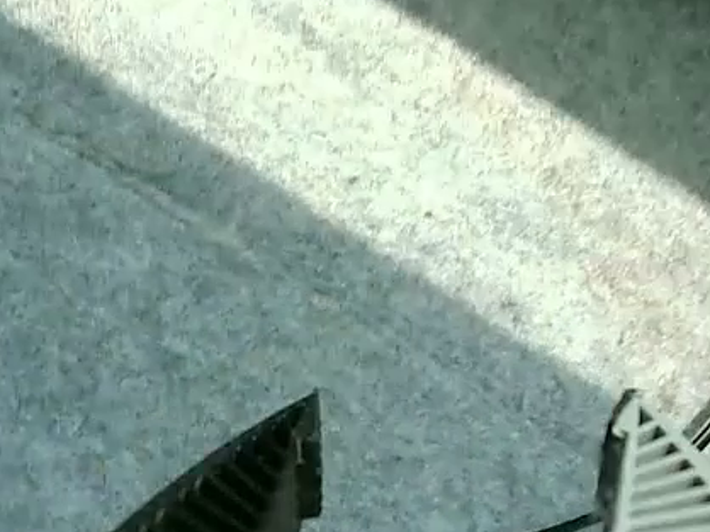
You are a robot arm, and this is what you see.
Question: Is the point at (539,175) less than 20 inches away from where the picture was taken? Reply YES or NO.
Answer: YES

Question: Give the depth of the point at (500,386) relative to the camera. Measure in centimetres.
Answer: 29.7 centimetres

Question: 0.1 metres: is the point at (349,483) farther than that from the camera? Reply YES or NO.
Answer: YES

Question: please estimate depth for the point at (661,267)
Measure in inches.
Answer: 12.2 inches

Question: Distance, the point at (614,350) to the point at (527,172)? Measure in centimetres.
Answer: 7.9 centimetres

